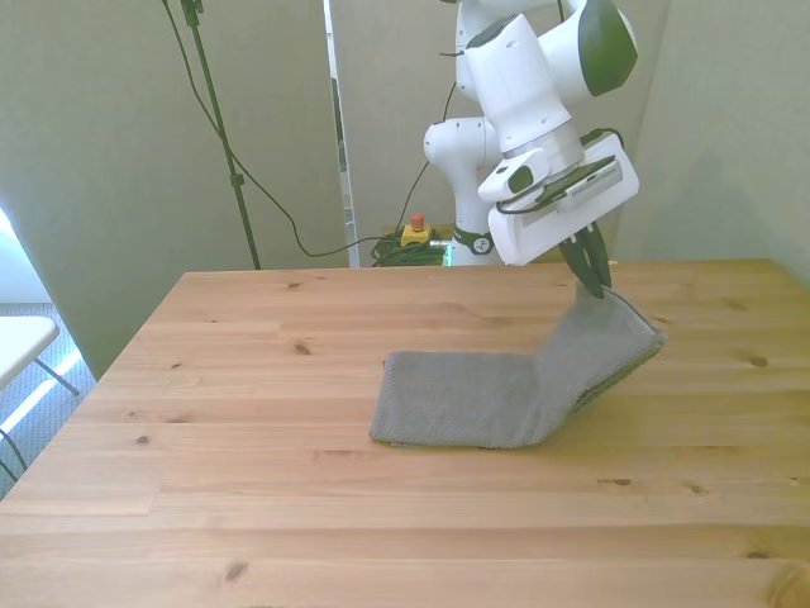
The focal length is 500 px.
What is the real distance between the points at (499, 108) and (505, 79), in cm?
3.0
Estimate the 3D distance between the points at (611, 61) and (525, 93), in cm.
11.6
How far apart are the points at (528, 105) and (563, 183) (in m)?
0.097
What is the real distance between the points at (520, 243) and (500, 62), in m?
0.196
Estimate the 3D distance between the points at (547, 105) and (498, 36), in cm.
8.9
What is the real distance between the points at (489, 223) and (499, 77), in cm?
16.0
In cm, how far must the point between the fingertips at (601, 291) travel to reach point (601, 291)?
1.4
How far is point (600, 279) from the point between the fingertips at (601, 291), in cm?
1.9
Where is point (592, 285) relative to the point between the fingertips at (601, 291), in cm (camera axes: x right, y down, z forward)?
-1.7, -0.8, -1.6
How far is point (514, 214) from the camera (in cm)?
57.4
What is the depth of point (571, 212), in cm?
60.0
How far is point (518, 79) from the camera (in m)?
0.534
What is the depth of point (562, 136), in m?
0.554
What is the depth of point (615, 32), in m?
0.555
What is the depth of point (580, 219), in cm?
60.5
